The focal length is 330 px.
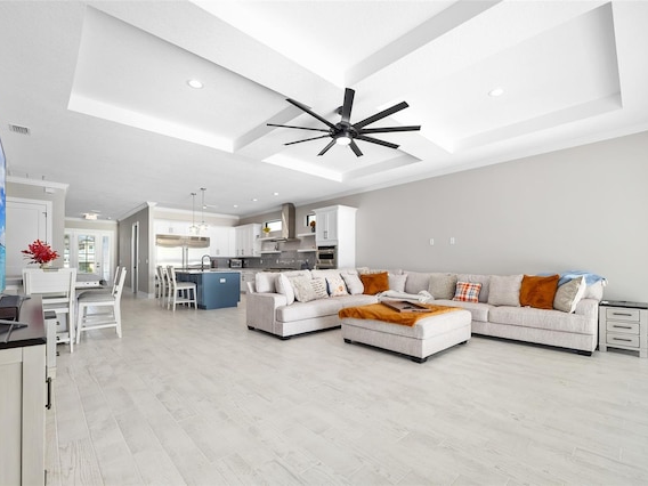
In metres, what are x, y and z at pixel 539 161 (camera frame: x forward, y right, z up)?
(4.76, 3.15, 1.19)

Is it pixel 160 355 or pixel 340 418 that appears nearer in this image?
pixel 340 418

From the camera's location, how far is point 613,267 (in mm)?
4098

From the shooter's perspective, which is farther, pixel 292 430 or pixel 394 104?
pixel 394 104

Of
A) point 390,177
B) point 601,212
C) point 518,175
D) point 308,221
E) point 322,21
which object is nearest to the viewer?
point 322,21

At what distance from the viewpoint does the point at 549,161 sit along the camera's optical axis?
4.66 metres

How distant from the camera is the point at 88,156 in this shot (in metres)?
4.96

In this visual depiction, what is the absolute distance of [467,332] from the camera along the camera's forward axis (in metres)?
3.99

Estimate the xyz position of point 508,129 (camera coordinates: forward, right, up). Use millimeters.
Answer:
(4310, 2440, 1501)

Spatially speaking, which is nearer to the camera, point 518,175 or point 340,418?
point 340,418

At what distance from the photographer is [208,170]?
5.78 metres

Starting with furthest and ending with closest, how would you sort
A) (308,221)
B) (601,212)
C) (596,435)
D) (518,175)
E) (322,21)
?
(308,221) → (518,175) → (601,212) → (322,21) → (596,435)

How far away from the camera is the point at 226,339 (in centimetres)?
441

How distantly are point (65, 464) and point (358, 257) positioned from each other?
6.26 m

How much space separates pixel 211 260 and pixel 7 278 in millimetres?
6732

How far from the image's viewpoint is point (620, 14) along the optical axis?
221 centimetres

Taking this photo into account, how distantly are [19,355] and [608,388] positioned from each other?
381cm

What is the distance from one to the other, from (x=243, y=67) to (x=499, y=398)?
10.7 feet

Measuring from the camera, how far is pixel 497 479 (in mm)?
1598

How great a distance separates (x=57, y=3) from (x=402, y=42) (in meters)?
2.30

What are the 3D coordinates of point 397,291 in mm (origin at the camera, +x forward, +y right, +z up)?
(5879, 1319, -864)

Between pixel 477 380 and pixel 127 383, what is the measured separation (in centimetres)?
303

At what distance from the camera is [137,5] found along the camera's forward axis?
2055 mm
